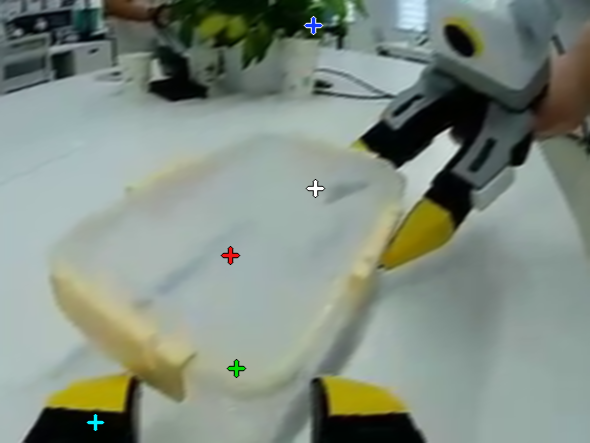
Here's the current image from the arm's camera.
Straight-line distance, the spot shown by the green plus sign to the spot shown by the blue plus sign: 66.0 cm.
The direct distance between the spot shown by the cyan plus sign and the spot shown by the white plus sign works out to 14.6 cm.
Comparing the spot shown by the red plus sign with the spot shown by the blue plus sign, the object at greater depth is the spot shown by the blue plus sign.
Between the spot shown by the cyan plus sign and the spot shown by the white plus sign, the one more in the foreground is the spot shown by the cyan plus sign.
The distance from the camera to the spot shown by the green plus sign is 9.1 cm.
